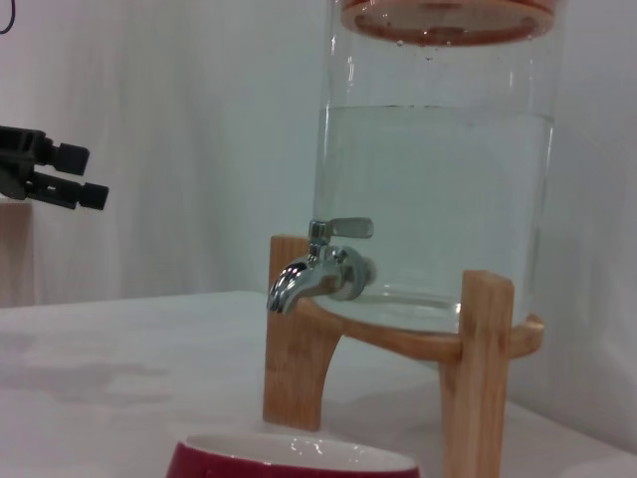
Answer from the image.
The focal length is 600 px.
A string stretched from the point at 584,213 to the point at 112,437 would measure 39 centimetres.
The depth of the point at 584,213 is 48 centimetres.
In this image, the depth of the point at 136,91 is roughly 124 centimetres.
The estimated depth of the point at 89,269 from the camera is 153 centimetres.
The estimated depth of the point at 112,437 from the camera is 42 centimetres.
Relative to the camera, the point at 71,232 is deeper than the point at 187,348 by 104 centimetres.
